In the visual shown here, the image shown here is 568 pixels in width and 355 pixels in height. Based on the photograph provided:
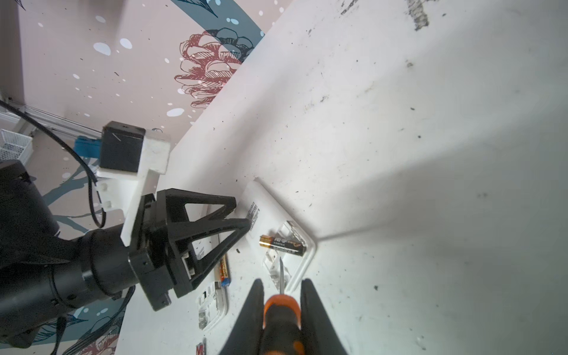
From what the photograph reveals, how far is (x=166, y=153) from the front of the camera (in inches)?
6.57

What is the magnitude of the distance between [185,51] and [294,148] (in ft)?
1.36

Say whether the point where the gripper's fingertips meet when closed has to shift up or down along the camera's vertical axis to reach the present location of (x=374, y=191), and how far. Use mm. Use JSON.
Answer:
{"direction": "up", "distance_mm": 38}

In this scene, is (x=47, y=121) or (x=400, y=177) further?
(x=47, y=121)

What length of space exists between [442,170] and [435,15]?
122 millimetres

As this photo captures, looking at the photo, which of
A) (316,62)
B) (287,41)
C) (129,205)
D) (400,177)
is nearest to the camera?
(400,177)

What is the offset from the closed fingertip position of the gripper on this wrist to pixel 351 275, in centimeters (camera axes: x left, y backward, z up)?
(-5.2, -5.5, -2.1)

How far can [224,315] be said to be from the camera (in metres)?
0.24

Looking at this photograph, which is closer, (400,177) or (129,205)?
(400,177)

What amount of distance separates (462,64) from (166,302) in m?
0.29

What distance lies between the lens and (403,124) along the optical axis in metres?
0.15

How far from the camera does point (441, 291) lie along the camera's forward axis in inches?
4.39

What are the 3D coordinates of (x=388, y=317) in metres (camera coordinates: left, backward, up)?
(-0.066, -0.125, -0.085)

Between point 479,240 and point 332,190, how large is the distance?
0.10 meters

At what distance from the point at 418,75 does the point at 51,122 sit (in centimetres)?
93.9

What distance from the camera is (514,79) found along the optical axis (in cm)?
11.4

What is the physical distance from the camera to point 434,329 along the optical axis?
10.9 cm

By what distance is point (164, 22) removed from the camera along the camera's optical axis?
41.9 cm

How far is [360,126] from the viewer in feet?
0.59

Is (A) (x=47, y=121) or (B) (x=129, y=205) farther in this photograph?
(A) (x=47, y=121)

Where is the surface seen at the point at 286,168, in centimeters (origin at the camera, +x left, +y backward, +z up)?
(-0.4, -23.7, 0.6)

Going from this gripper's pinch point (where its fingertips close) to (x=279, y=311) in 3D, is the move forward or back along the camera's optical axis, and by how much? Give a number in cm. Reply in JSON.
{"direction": "back", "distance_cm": 2.3}

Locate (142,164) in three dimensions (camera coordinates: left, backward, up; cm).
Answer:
(11.4, -16.1, 0.8)

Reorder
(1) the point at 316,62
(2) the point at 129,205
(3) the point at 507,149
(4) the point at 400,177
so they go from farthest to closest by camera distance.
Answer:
(1) the point at 316,62
(2) the point at 129,205
(4) the point at 400,177
(3) the point at 507,149

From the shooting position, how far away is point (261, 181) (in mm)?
265

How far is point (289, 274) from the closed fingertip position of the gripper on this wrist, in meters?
0.10

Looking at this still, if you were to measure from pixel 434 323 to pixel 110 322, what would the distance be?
0.82 m
